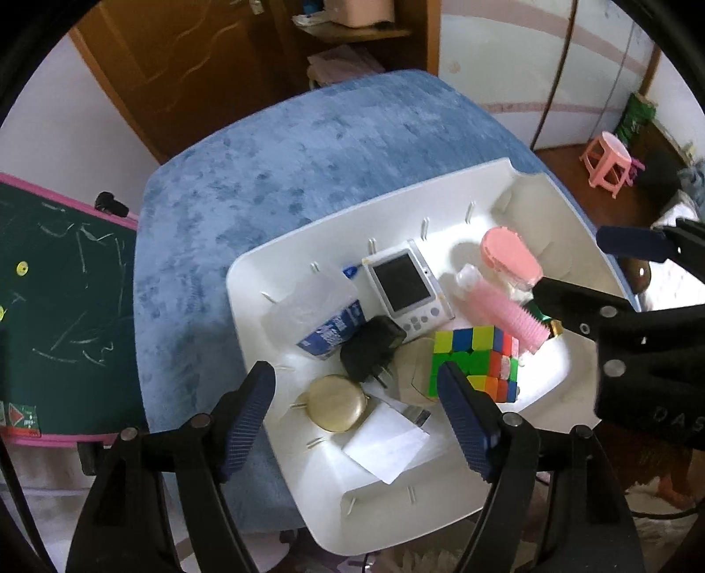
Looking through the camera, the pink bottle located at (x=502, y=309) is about 20.0cm away.
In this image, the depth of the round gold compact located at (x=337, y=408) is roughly 21.1cm.
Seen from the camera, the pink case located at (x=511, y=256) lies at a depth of 21.0cm.
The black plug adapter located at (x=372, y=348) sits 20.6cm from the camera.
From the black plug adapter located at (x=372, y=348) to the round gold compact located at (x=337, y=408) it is 6.0cm.
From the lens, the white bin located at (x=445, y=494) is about 15.4cm away.
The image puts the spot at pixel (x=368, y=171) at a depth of 31.5cm.
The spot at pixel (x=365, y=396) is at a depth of 21.6cm.
